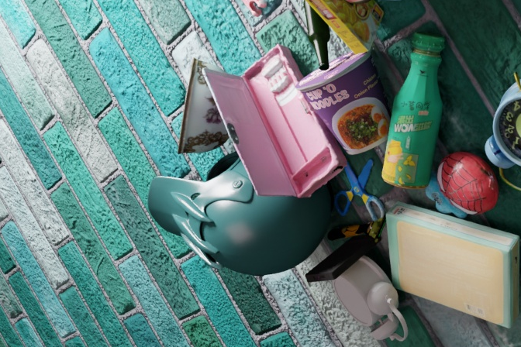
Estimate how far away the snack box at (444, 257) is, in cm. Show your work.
Edge pixels: (387, 245), (520, 283)
Actual size ≈ 19.9 cm
Size in the image = sqrt((520 - 387)^2 + (283 - 245)^2) = 138 px
Focal length ≈ 710 px
Distance = focal length * actual size / size in the image = 710 * 19.9 / 138 = 102.4 cm
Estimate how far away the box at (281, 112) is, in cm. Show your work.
Edge pixels: (246, 70), (310, 196)
Actual size ≈ 20.7 cm
Size in the image = sqrt((310 - 246)^2 + (196 - 70)^2) = 141 px
Distance = focal length * actual size / size in the image = 710 * 20.7 / 141 = 104.2 cm
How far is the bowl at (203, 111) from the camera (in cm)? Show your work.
Edge pixels: (204, 62), (190, 153)
Actual size ≈ 15.2 cm
Size in the image = sqrt((204 - 190)^2 + (153 - 62)^2) = 92 px
Distance = focal length * actual size / size in the image = 710 * 15.2 / 92 = 117.3 cm
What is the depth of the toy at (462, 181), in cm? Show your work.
Edge pixels: (425, 188), (498, 188)
Actual size ≈ 10.2 cm
Size in the image = 498 - 425 = 73 px
Distance = focal length * actual size / size in the image = 710 * 10.2 / 73 = 99.2 cm
